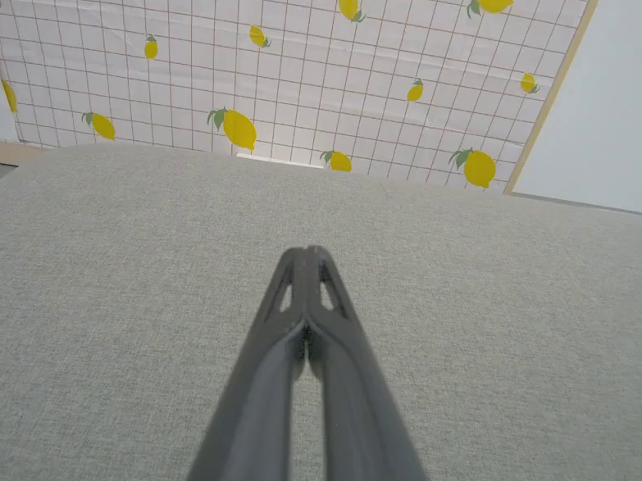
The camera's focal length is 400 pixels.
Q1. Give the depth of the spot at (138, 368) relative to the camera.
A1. 0.215 meters

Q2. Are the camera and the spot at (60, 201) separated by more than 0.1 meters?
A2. yep

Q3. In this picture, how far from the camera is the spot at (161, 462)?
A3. 0.181 meters

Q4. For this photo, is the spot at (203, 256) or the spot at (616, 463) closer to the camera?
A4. the spot at (616, 463)

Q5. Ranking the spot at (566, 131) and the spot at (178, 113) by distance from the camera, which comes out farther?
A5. the spot at (566, 131)

